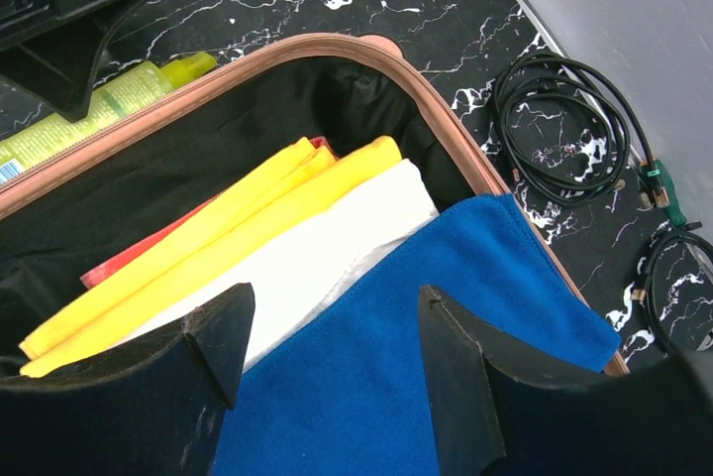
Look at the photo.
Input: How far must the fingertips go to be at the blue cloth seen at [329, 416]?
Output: approx 126 millimetres
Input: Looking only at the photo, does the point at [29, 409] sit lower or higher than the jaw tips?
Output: lower
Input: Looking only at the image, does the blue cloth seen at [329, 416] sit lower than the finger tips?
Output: yes
